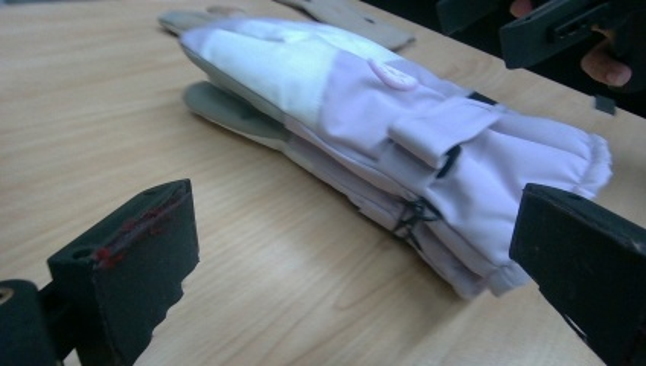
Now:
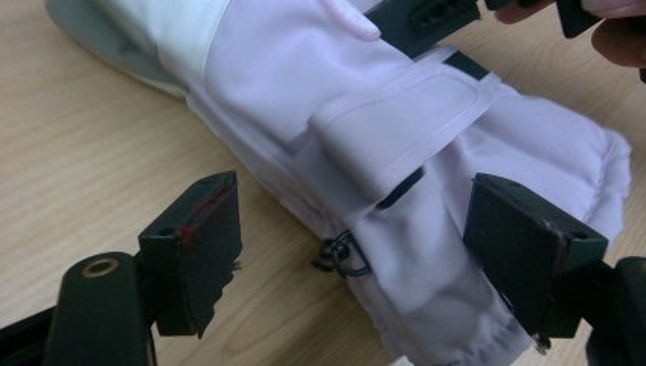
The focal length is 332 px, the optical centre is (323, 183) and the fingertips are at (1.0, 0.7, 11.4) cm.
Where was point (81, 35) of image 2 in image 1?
[210, 112]
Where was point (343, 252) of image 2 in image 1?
[420, 209]
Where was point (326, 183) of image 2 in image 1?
[401, 169]
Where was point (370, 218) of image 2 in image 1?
[433, 186]
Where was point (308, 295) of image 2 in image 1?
[387, 273]
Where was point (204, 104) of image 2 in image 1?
[311, 142]
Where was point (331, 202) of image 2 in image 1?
[406, 179]
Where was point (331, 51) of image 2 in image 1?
[387, 100]
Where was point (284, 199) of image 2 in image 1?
[366, 201]
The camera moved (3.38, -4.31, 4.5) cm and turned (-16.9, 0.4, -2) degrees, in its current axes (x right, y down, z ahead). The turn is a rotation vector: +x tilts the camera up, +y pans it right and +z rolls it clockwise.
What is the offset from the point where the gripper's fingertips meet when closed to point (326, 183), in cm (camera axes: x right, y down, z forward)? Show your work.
In image 1: (401, 169)
Lens distortion: small
Corrected for the turn = (401, 169) rotated by (16.9, -0.4, 2) degrees = (405, 70)
Disparity in y = 70 - 183 = -113 px
Pixels from centre = 70 - 183 = -113 px
Depth = (focal length * move down - pixels from centre * move ahead) / disparity = (332 * (-4.31) - (-113) * 4.5) / (-113) = (-1430.92 - (-508.5)) / (-113) = -922.42 / (-113) = 8.2 cm
Right of the camera = (x - centre x) * depth / focal length = (326 - 323) * 8.2 / 332 = 0.1 cm
Down from the camera = (y - centre y) * depth / focal length = (183 - 183) * 8.2 / 332 = 0.0 cm
Offset = (right, down, depth) - fingertips = (0.1, 0.0, 8.2) - (1.0, 0.7, 11.4) = (-0.9, -0.7, -3.2) cm
Would the fingertips close on that exact spot? maybe
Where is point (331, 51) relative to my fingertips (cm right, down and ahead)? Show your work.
In image 1: (387, 100)
Lens distortion: small
Corrected for the turn = (387, 100) rotated by (16.9, -0.4, 2) degrees = (398, -13)
Disparity in x = 398 - 331 = 67 px
Pixels from centre = 398 - 323 = 75 px
Depth = (focal length * move right - pixels from centre * move ahead) / disparity = (332 * 3.38 - 75 * 4.5) / 67 = (1122.16 - 337.5) / 67 = 784.66 / 67 = 11.7 cm
Right of the camera = (x - centre x) * depth / focal length = (331 - 323) * 11.7 / 332 = 0.3 cm
Down from the camera = (y - centre y) * depth / focal length = (51 - 183) * 11.7 / 332 = -4.7 cm
Offset = (right, down, depth) - fingertips = (0.3, -4.7, 11.7) - (1.0, 0.7, 11.4) = (-0.7, -5.4, 0.3) cm
Would the fingertips close on that exact spot? no
